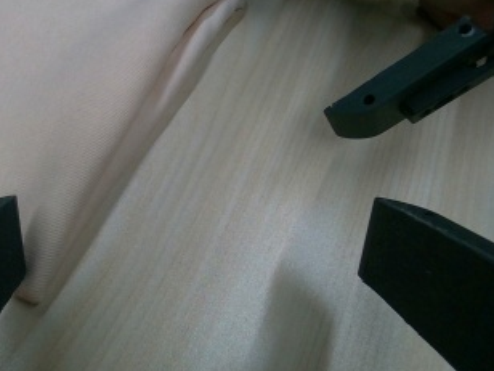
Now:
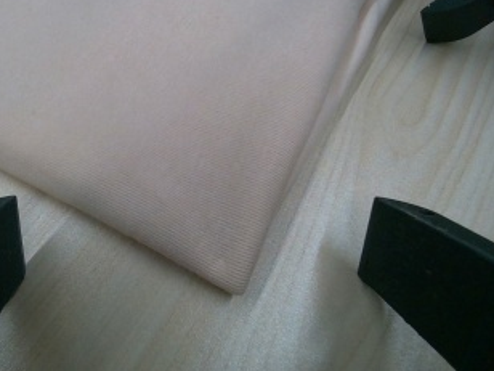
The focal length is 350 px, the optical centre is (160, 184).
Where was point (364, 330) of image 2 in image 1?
out of view
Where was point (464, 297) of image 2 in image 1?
on the gripper
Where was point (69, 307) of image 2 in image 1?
out of view
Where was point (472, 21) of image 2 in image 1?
moved
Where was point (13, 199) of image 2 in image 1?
on the gripper
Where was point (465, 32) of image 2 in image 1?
moved
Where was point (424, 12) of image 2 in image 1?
moved
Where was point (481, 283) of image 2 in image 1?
on the gripper
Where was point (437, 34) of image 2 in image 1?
moved
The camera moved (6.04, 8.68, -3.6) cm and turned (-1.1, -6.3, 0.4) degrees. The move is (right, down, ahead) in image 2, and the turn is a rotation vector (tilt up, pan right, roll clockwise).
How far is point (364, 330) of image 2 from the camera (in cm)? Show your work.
Same point in image 1: out of view, so can't triangulate
Depth by eye ≈ 9.0 cm
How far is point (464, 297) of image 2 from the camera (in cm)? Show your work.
Same point in image 1: it moves with the camera, so can't triangulate
Depth by eye ≈ 6.2 cm
